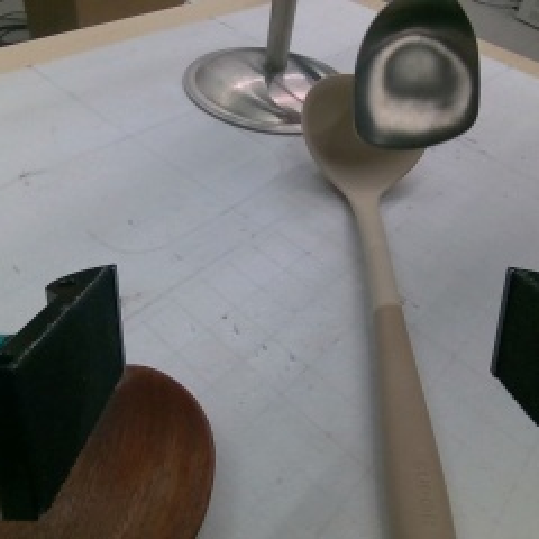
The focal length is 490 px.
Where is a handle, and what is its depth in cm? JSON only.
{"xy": [416, 495], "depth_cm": 17.7}
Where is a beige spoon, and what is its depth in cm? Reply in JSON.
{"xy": [360, 167], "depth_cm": 32.2}
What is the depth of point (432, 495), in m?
0.177
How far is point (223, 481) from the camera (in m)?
0.188
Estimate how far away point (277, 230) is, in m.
0.291
